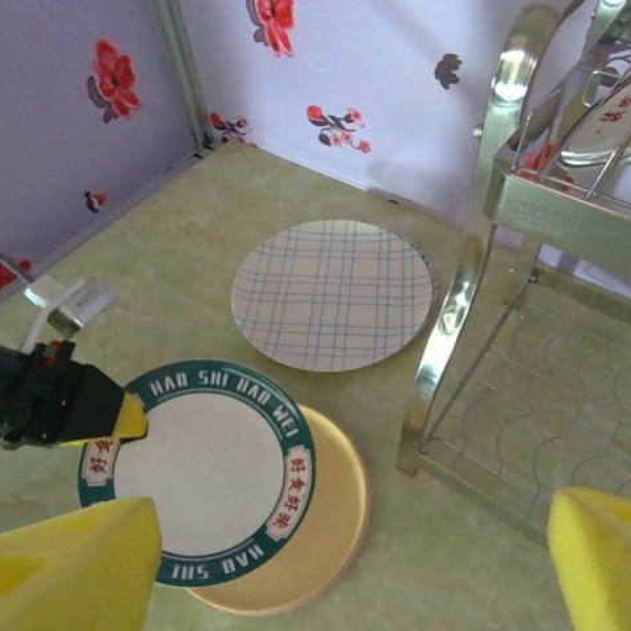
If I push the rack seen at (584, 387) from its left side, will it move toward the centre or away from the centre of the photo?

Away from the centre

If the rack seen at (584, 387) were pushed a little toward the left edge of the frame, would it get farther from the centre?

No

